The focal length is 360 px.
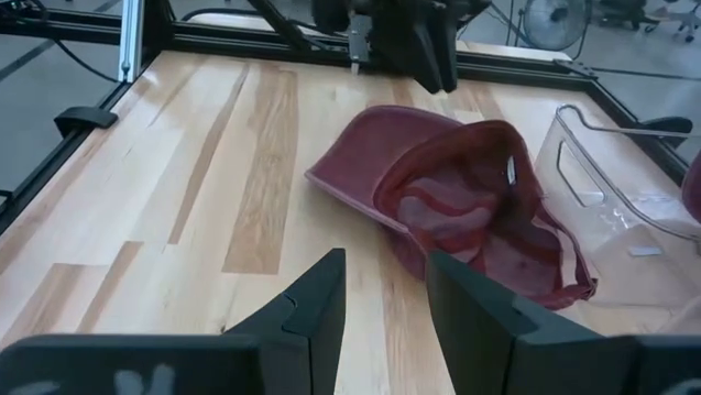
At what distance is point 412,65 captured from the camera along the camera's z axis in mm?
303

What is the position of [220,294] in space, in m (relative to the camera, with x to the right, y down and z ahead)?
(-0.101, 0.076, 0.278)

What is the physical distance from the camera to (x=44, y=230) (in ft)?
0.988

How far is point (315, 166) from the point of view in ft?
1.214

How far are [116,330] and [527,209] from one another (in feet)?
1.139

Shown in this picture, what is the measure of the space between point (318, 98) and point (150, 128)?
8.58 inches

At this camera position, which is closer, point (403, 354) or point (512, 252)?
point (403, 354)

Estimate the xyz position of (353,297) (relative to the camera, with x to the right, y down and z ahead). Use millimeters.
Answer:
(3, 81, 288)

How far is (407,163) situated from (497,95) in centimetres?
31.2

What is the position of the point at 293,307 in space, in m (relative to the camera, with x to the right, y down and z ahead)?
(-0.011, 0.021, 0.067)

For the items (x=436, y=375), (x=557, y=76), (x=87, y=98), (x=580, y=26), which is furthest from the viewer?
(x=580, y=26)

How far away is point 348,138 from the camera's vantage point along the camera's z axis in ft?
1.267

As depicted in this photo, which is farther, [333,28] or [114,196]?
[114,196]

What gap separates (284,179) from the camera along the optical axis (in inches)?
14.95

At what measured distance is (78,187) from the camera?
34.0cm

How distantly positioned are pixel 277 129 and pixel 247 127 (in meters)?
0.037

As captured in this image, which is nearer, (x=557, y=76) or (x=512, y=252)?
(x=512, y=252)

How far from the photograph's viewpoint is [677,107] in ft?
8.847

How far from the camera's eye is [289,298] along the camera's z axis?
0.071 meters

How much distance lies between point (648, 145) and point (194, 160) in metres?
0.606

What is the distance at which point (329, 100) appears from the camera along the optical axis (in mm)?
506

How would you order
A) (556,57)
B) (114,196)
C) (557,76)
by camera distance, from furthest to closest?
(556,57) > (557,76) > (114,196)

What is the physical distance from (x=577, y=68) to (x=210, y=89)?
0.633 m
